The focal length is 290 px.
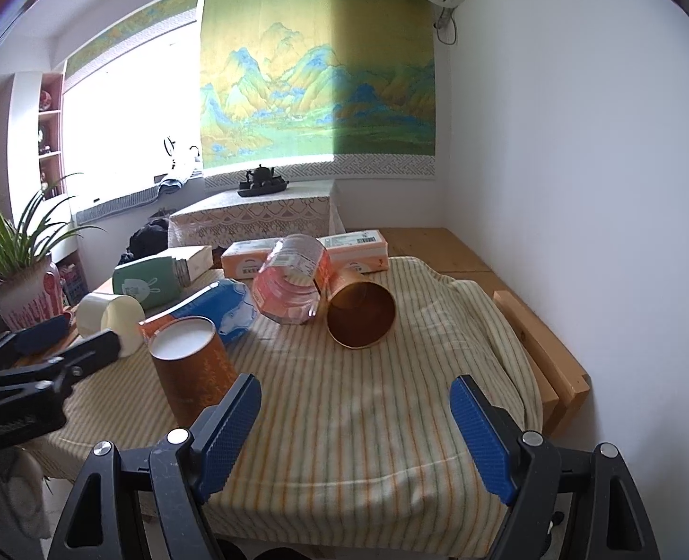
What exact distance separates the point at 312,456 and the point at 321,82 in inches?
71.96

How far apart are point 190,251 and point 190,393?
0.387 meters

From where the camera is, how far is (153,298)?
1.206 feet

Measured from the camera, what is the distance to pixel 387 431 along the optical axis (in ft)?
0.654

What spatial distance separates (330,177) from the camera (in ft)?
5.628

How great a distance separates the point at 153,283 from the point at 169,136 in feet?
6.247

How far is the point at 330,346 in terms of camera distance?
306 mm

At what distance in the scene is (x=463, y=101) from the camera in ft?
4.286

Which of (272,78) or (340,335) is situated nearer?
(340,335)

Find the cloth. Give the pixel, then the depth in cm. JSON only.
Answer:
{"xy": [377, 397], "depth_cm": 22.7}

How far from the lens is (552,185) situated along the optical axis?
29.23 inches

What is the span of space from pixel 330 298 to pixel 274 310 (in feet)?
0.300

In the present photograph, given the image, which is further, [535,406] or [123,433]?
[535,406]

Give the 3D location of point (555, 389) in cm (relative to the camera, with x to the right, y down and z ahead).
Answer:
(24.6, 12.3, 25.8)

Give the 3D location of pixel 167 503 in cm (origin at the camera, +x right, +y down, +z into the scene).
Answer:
(-4.2, 5.0, 4.2)

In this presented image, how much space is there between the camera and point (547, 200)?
778mm

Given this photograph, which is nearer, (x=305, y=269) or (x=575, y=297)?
(x=305, y=269)

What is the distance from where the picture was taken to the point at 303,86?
1.464 meters
